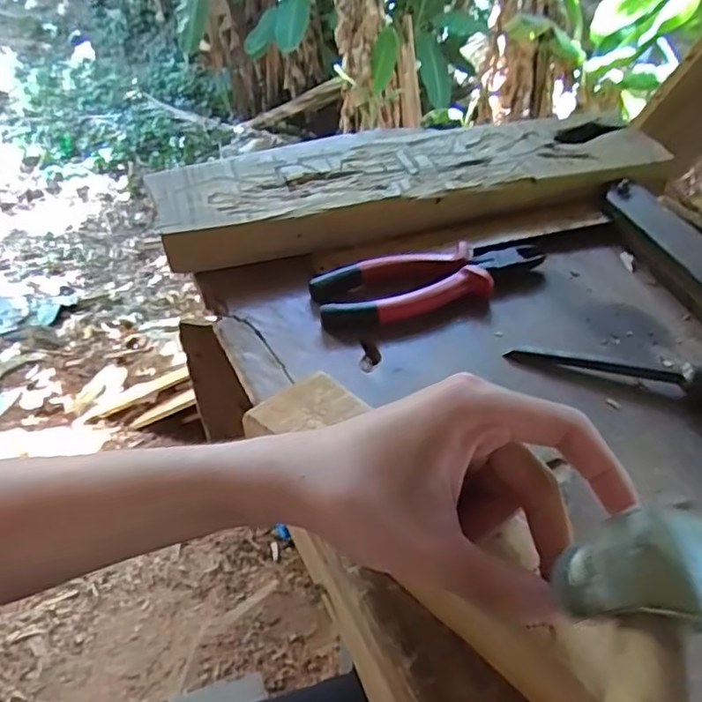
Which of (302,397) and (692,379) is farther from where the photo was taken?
(692,379)

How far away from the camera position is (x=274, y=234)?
49.0 centimetres

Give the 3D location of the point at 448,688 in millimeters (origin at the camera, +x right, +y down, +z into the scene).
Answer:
(44, 152, 275)

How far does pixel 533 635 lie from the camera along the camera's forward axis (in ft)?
0.844

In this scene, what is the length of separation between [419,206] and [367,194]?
1.76 inches

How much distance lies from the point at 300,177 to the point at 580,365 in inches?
11.12

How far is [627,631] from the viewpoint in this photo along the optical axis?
6.92 inches

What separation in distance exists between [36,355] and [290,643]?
2025mm

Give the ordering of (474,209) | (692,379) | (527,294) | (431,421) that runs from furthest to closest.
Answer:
(474,209)
(527,294)
(692,379)
(431,421)

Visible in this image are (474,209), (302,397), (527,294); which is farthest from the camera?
(474,209)

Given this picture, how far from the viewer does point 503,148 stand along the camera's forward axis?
0.568 m

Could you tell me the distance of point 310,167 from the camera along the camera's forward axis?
540mm

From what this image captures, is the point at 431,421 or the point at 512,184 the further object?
the point at 512,184

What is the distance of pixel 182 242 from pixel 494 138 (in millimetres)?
310

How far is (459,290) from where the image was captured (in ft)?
1.504

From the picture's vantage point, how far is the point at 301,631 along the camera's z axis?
3.356 feet

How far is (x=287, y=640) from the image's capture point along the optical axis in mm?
1014

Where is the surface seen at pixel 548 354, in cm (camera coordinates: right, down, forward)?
(13.6, 0.3, 41.8)

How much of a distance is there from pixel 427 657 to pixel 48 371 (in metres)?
2.573

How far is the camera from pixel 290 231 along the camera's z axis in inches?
19.36

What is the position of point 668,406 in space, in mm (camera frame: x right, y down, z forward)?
(204, 35, 393)

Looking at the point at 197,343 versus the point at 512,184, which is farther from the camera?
the point at 197,343

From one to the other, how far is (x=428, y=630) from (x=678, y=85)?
0.749 m
